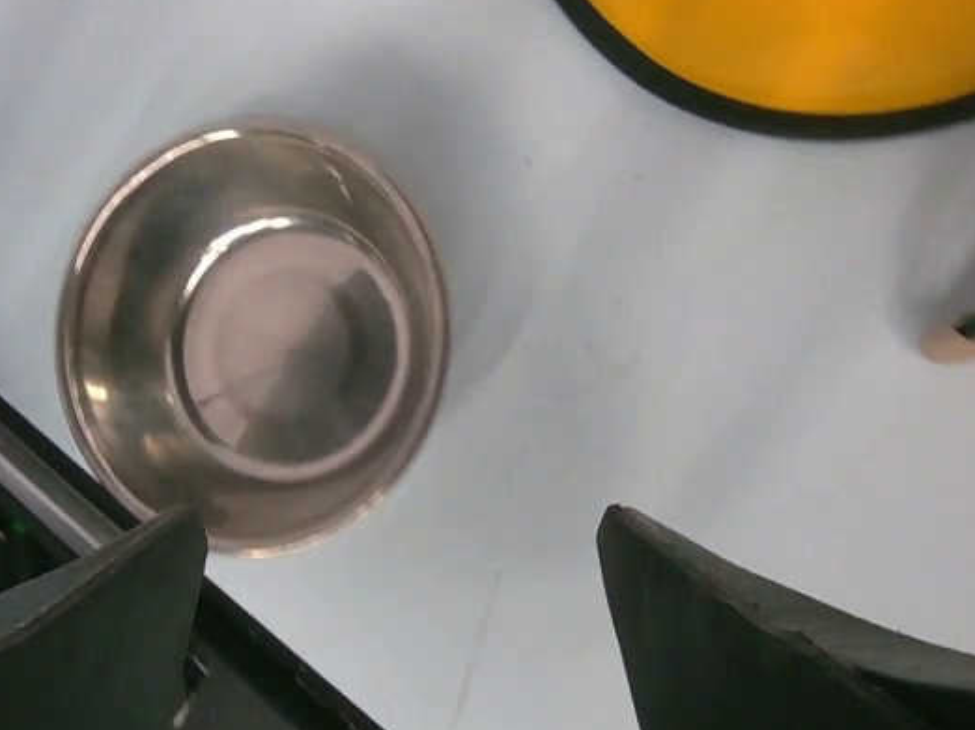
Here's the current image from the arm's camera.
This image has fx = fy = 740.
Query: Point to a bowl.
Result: (258,336)
